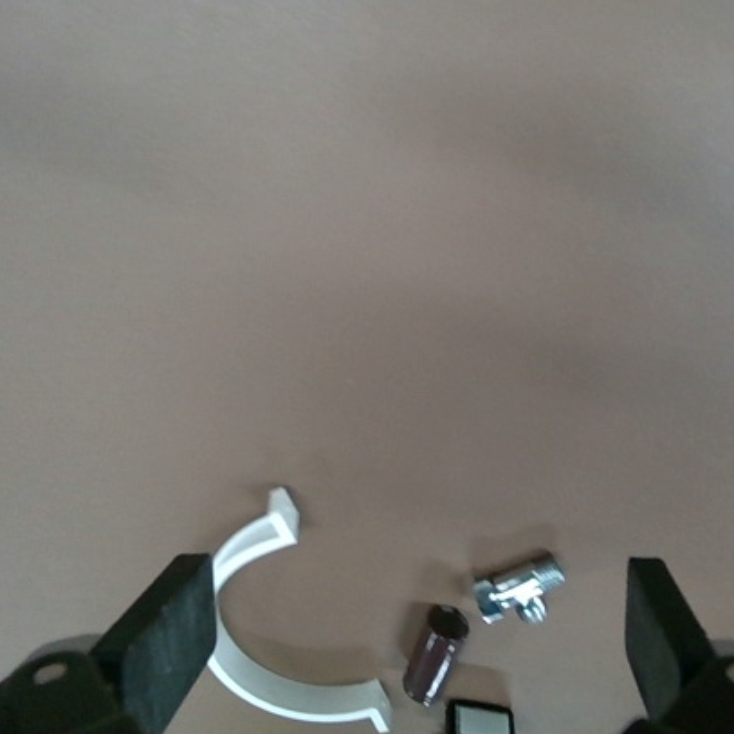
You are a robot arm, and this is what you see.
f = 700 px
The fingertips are 0.24 metres off the table.
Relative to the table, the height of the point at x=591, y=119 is 0.00 metres.
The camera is 0.37 metres above the table.
